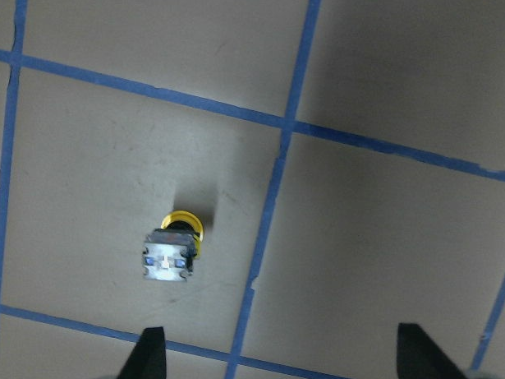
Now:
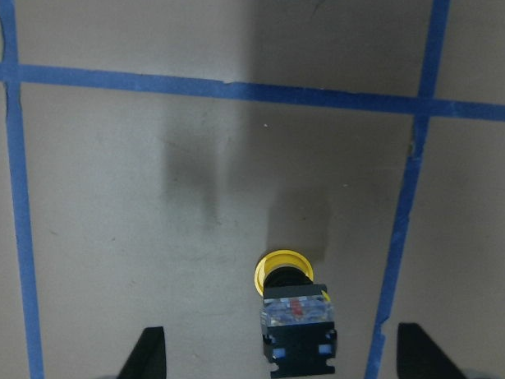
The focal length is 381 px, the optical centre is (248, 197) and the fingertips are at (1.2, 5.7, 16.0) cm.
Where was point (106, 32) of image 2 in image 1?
[82, 42]
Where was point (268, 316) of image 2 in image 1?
[150, 240]
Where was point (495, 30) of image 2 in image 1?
[337, 81]
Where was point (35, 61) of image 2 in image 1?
[33, 54]
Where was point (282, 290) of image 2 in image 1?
[167, 230]
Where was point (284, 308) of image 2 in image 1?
[162, 236]
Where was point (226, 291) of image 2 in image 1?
[140, 236]
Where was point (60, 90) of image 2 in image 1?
[46, 75]
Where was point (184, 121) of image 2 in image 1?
[124, 108]
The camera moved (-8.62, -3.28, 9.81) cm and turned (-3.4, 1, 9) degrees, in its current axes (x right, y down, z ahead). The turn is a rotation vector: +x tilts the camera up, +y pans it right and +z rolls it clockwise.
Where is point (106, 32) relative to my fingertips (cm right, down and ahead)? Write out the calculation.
Match in image 1: (82, 42)
Lens distortion: small
With the camera's turn undone = (82, 42) rotated by (3.4, -1, -9) degrees = (45, 43)
Parallax in x = 45 - 106 = -61 px
Pixels from centre = 45 - 248 = -203 px
Depth = (focal length · move right - pixels from centre · move ahead) / parallax = (381 · (-8.62) - (-203) · 9.81) / (-61) = (-3284.22 - (-1991.43)) / (-61) = -1292.79 / (-61) = 21.2 cm
Right of the camera = (x - centre x) · depth / focal length = (106 - 248) · 21.2 / 381 = -7.9 cm
Down from the camera = (y - centre y) · depth / focal length = (32 - 197) · 21.2 / 381 = -9.2 cm
From the fingertips = (right, down, depth) - fingertips = (-7.9, -9.2, 21.2) - (1.2, 5.7, 16.0) = (-9.1, -14.9, 5.2) cm
Is that point where the fingertips would close? no
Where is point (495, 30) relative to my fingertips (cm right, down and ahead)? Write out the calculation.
Match in image 1: (337, 81)
Lens distortion: small
With the camera's turn undone = (337, 81) rotated by (3.4, -1, -9) degrees = (311, 44)
Parallax in x = 311 - 495 = -184 px
Pixels from centre = 311 - 248 = 63 px
Depth = (focal length · move right - pixels from centre · move ahead) / parallax = (381 · (-8.62) - 63 · 9.81) / (-184) = (-3284.22 - 618.03) / (-184) = -3902.25 / (-184) = 21.2 cm
Right of the camera = (x - centre x) · depth / focal length = (495 - 248) · 21.2 / 381 = 13.7 cm
Down from the camera = (y - centre y) · depth / focal length = (30 - 197) · 21.2 / 381 = -9.3 cm
From the fingertips = (right, down, depth) - fingertips = (13.7, -9.3, 21.2) - (1.2, 5.7, 16.0) = (12.5, -15.0, 5.2) cm
Is that point where the fingertips would close? no
